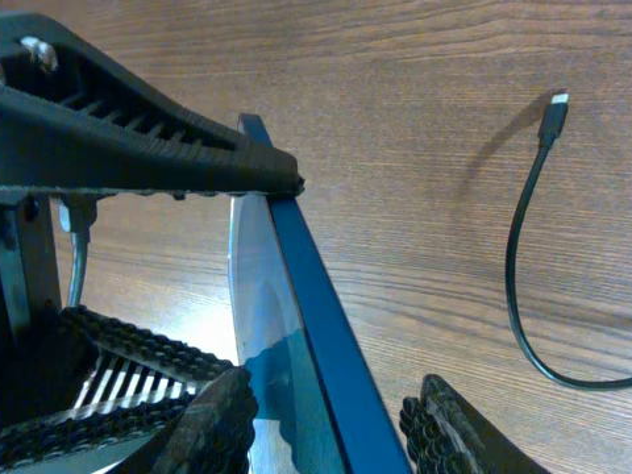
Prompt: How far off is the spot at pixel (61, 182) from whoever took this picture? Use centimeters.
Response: It's roughly 8.0 centimeters from the lens.

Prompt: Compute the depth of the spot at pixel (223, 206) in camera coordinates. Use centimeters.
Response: About 34.1 centimeters.

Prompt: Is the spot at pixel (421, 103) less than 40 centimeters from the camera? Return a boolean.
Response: True

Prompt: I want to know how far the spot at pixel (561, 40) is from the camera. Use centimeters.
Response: I'd estimate 21.0 centimeters.

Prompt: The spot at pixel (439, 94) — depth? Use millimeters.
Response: I'd say 245 millimeters.

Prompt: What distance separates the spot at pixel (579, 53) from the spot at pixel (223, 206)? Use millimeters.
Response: Close to 255 millimeters.

